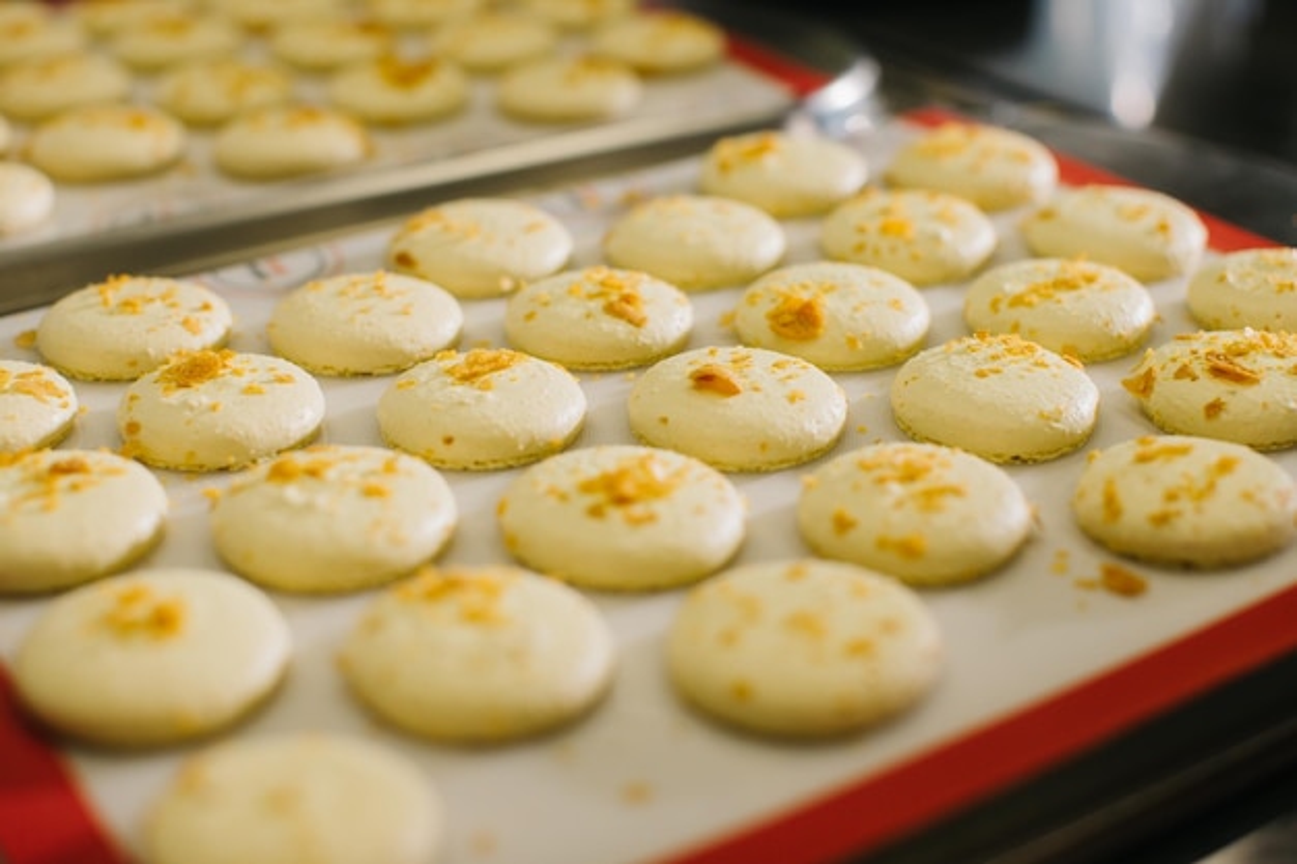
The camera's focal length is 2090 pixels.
1. Distance from pixel 179,643 to the pale yellow macaron near 150,651?
About 5 mm apart.
2. How far away does the pale yellow macaron near 150,651 sit from the point where this was shot?
Depth: 337 mm.
3. Which is nearer to the camera, would you say: pixel 981,398 or pixel 179,643?
pixel 179,643
4. Which has more distance from the camera: pixel 218,407 or pixel 44,699?
Pixel 218,407 is farther.
